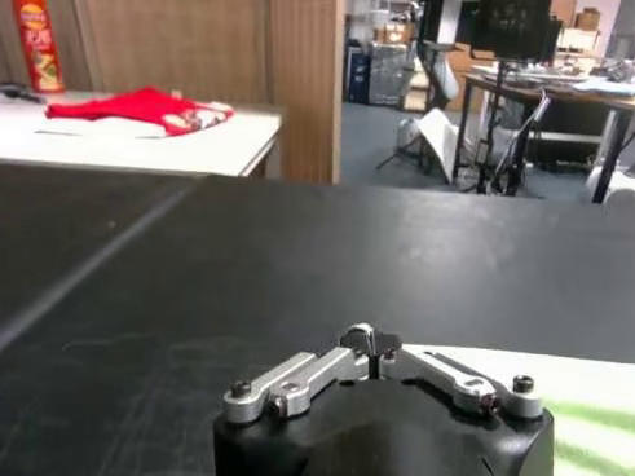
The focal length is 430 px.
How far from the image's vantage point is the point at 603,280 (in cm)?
33.8

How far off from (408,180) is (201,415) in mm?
3021

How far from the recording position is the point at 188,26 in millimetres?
1200

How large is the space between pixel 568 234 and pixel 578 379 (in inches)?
9.14

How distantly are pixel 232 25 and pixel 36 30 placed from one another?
1.521 ft

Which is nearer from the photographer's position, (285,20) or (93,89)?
(285,20)

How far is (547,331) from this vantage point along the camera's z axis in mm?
278

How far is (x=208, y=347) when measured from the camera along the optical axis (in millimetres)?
260

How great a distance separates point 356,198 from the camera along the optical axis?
19.15 inches

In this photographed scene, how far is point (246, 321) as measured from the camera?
11.15 inches

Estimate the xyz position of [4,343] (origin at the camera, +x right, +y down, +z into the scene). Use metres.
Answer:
(-0.181, 0.061, 0.261)

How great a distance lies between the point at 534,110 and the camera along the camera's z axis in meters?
1.965

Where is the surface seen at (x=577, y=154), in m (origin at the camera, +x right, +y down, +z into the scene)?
(2.316, -0.743, 3.590)

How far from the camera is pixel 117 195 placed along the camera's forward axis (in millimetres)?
476

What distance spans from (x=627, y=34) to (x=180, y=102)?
765.1 centimetres

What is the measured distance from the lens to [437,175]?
3252 millimetres

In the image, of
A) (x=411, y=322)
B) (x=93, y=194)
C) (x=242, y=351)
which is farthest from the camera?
(x=93, y=194)

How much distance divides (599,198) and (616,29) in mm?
5751

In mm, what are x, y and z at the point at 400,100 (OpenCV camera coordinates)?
(1173, -1936, 5911)

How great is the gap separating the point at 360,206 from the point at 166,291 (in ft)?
0.756

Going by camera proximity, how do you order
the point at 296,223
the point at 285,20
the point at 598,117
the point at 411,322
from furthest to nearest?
1. the point at 598,117
2. the point at 285,20
3. the point at 296,223
4. the point at 411,322

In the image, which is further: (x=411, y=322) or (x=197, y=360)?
(x=411, y=322)

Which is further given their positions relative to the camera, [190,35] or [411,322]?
[190,35]
